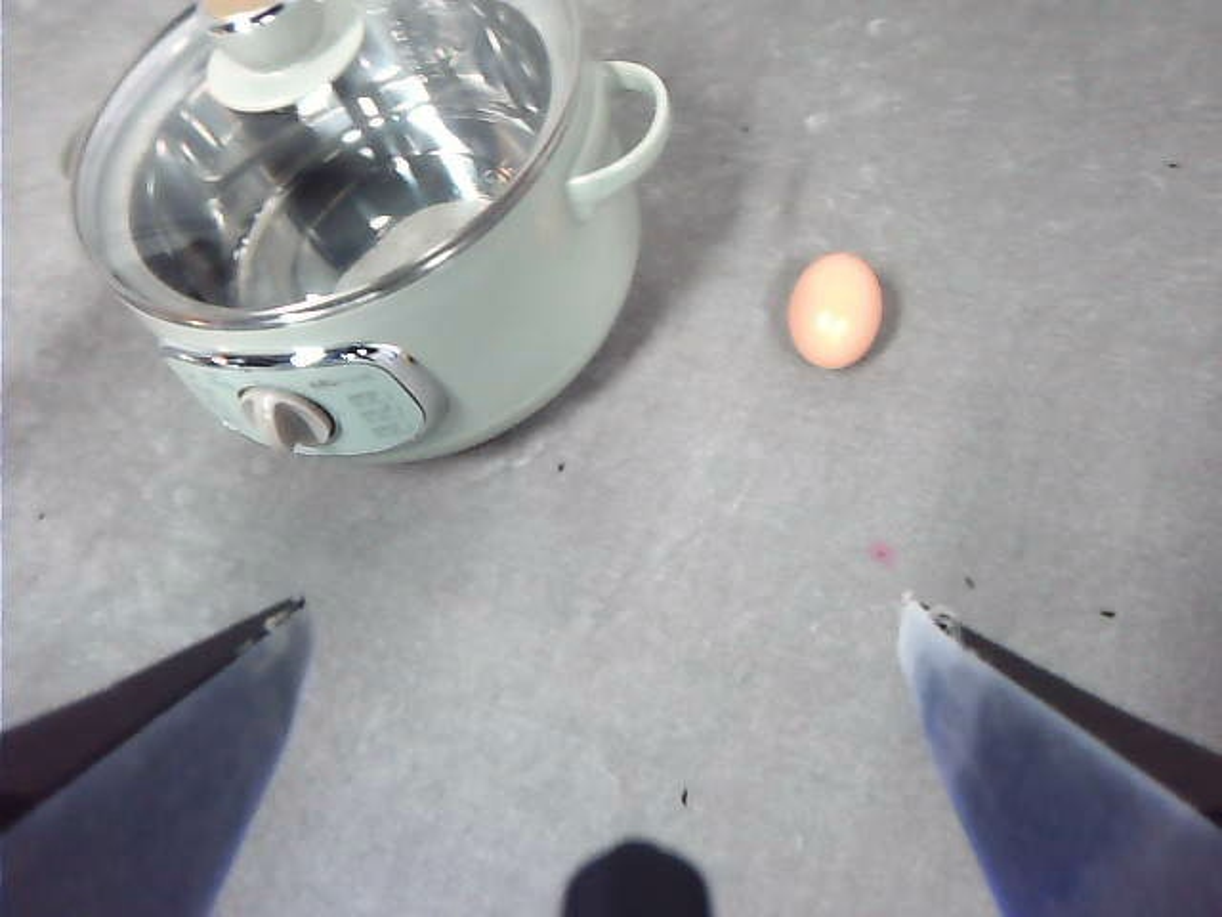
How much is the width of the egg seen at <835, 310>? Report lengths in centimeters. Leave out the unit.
4.5
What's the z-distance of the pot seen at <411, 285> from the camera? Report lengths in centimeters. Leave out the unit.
32.7
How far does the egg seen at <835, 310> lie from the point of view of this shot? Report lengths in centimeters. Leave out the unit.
39.7
